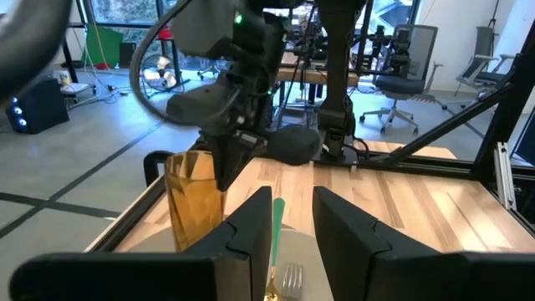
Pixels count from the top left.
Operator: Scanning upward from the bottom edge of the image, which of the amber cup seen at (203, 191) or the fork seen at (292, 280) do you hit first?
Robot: The fork.
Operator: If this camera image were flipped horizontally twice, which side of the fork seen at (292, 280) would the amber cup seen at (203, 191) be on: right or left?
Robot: Left.
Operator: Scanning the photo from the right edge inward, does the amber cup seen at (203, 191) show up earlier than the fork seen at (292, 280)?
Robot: No.
